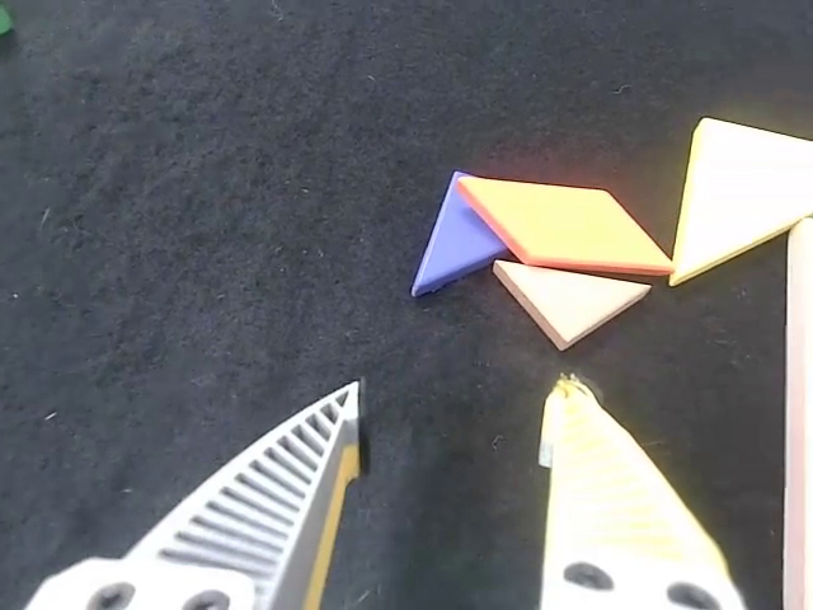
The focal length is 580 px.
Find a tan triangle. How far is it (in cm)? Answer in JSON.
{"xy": [569, 300], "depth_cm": 17.8}
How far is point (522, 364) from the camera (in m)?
0.177
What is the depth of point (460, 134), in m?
0.217
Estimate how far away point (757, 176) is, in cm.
19.8
